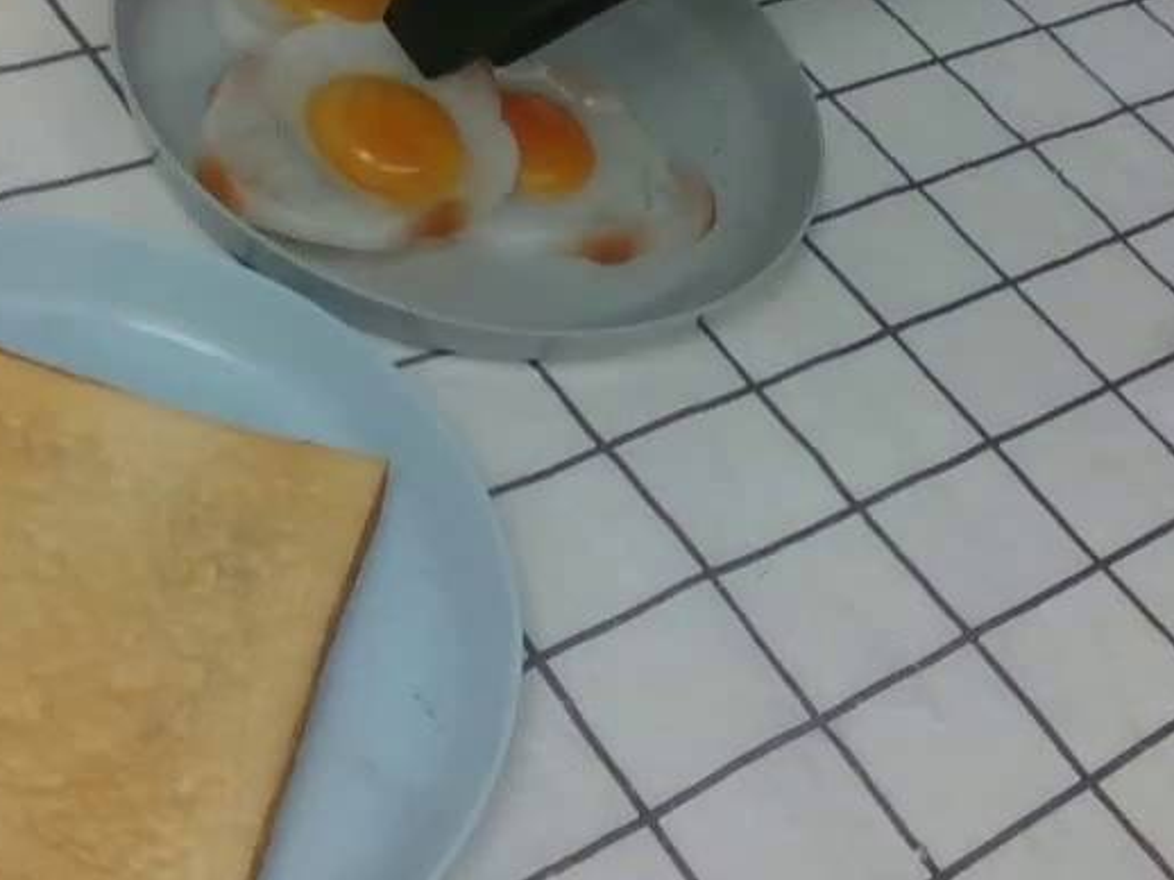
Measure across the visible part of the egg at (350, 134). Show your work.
Actual size ≈ 8.5 cm
Endpoints: (210, 103), (517, 172)
Apparent size = sqrt((517 - 210)^2 + (172 - 103)^2) = 315 px
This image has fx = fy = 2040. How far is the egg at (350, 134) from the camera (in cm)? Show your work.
Depth = focal length * actual size / apparent size = 2040 * 8.5 / 315 = 55.0 cm
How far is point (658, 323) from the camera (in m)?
0.531
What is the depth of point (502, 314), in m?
0.523
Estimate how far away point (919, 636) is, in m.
0.491
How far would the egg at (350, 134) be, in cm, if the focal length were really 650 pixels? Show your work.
Depth = focal length * actual size / apparent size = 650 * 8.5 / 315 = 17.5 cm
